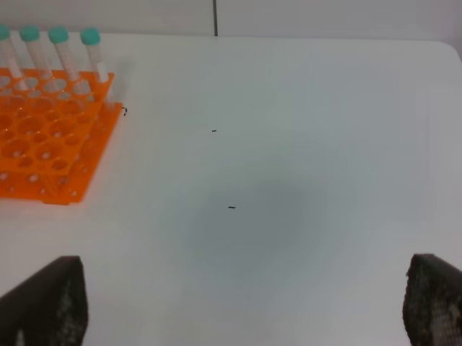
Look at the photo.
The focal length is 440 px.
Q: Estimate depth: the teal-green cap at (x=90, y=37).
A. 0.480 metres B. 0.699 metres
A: A.
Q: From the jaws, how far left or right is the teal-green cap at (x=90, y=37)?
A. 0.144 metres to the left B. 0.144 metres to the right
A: A.
